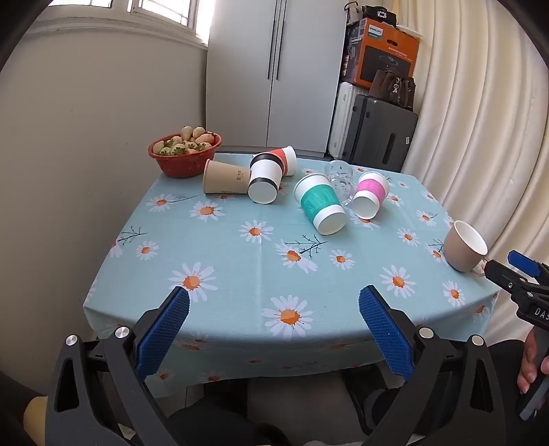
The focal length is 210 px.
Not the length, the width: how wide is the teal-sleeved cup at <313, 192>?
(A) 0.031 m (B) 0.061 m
B
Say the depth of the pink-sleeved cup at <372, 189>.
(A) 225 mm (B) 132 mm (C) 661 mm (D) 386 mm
D
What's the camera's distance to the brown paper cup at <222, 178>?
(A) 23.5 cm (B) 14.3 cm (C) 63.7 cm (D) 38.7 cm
D
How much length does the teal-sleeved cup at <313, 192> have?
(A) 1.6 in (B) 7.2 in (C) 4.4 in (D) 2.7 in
C
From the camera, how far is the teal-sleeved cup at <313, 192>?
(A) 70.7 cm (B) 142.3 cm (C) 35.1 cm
C
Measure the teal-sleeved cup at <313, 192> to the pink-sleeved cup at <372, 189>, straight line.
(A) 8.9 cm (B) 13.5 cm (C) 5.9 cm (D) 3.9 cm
B
